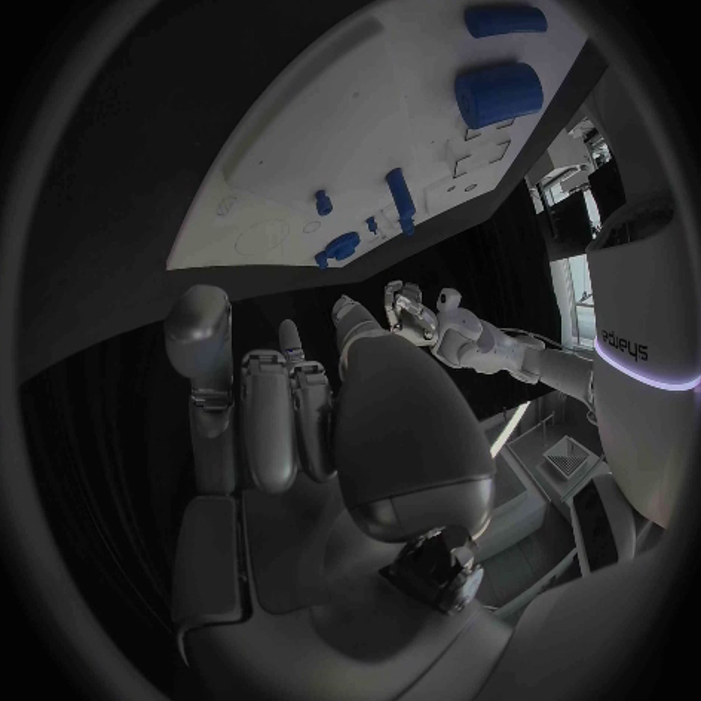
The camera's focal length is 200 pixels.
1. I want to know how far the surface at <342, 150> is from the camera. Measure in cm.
Approximately 10.9 centimeters.
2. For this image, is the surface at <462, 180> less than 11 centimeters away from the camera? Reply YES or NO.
NO
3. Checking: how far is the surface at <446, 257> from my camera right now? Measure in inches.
49.8 inches from the camera.
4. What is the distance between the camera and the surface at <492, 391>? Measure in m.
Approximately 1.266 meters.
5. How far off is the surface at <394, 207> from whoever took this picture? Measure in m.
Close to 0.253 meters.
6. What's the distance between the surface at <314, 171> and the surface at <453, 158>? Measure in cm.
Straight line: 14.4 centimeters.
